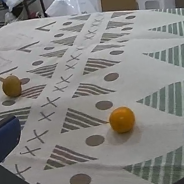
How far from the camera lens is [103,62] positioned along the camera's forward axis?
337 millimetres

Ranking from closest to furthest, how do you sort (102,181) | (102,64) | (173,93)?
1. (102,181)
2. (173,93)
3. (102,64)

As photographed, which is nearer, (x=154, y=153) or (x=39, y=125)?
(x=154, y=153)

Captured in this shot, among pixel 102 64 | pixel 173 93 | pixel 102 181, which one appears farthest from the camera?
pixel 102 64

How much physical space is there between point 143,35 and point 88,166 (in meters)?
0.23

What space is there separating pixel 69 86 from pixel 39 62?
0.313ft

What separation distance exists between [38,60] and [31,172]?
20.6cm

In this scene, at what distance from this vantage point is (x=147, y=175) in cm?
20.2

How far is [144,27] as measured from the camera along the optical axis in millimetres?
407

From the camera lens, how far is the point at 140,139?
0.23m

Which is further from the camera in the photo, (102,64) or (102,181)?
(102,64)

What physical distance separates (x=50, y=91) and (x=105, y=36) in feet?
0.50

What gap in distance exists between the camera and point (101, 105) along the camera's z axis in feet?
0.93

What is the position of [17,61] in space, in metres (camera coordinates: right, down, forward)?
(-0.121, -0.047, 0.407)

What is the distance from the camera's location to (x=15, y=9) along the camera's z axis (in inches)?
72.89

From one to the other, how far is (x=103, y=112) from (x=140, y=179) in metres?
0.09

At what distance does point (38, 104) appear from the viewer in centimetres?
30.0

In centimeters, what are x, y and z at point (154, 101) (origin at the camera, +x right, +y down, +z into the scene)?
(6.6, 1.1, 26.6)

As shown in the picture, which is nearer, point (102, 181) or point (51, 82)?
point (102, 181)

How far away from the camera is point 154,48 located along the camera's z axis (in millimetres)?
345

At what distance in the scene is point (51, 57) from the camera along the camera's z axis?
39.6 cm

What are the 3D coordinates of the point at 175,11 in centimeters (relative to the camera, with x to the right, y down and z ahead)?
(15.2, -14.4, 43.6)

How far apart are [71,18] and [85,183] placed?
0.38m
